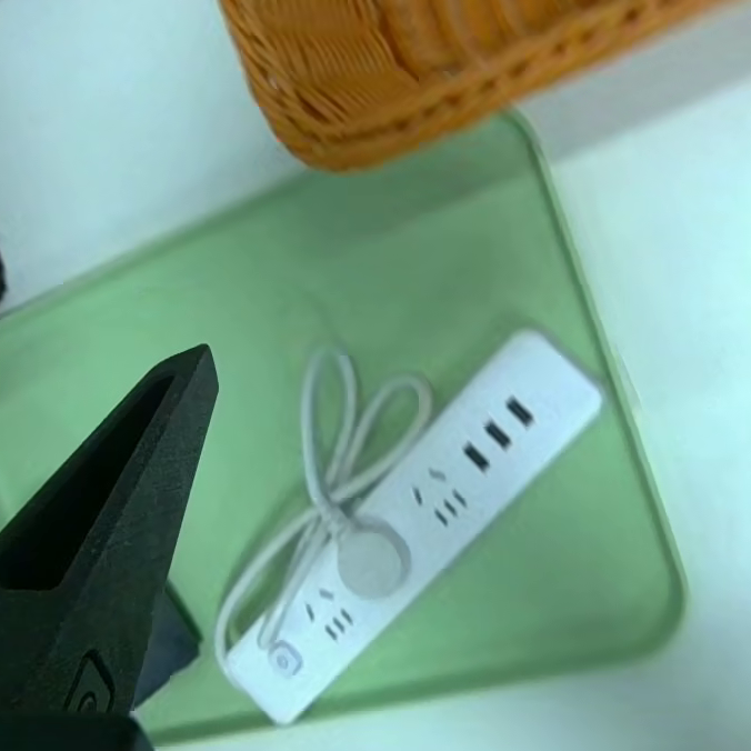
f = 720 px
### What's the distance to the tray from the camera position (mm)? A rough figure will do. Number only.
349

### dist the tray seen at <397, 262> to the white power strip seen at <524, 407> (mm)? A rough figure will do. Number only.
99

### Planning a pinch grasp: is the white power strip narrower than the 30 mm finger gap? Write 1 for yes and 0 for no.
0

